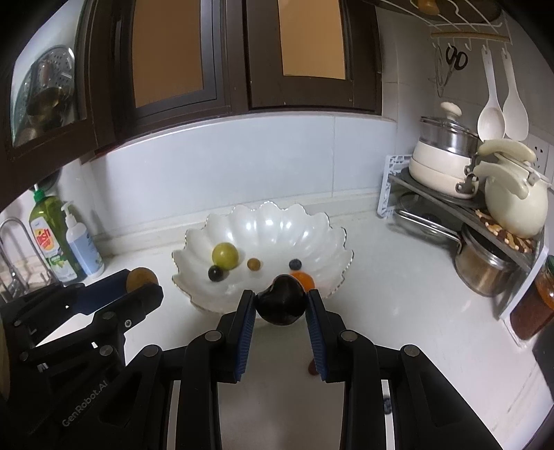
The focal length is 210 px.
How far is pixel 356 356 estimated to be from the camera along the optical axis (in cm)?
6.5

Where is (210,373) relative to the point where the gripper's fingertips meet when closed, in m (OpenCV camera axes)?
(-0.025, 0.009, -0.070)

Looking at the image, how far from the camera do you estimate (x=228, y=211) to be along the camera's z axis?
1.542 ft

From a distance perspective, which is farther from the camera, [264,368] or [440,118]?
[440,118]

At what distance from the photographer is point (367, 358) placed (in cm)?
6.3

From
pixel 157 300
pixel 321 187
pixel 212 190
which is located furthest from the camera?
pixel 321 187

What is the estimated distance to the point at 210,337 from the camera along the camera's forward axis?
7.6 cm

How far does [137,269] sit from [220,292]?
0.685 feet

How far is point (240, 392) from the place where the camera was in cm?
20.1

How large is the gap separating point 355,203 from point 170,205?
17.49 inches

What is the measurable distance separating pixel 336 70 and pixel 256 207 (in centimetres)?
41.4

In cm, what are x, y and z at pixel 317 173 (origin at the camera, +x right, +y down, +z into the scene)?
(8.5, -14.7, 46.6)

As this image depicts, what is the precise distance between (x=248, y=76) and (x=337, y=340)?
503mm

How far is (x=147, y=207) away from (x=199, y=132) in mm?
202

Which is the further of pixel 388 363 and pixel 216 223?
pixel 216 223

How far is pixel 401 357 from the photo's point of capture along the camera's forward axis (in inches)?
2.43

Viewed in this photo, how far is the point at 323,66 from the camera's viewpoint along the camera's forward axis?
392 millimetres

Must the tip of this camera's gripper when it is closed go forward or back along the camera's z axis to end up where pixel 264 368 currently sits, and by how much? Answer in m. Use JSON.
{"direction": "forward", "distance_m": 0.099}

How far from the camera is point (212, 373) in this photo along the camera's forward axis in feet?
0.198

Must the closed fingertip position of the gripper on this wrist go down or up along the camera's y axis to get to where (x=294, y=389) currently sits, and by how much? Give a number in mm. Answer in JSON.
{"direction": "down", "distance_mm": 140}

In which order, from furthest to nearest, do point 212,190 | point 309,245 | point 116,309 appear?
point 212,190, point 309,245, point 116,309

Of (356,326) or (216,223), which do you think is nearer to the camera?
(356,326)

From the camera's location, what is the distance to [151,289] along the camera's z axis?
116 mm

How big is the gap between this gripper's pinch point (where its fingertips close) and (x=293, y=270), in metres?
0.232

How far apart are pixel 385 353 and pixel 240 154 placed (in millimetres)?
417

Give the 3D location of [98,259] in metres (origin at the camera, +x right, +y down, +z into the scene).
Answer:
(-0.426, 0.049, 0.364)

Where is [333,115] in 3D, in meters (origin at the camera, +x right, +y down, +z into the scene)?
(0.119, -0.272, 0.405)
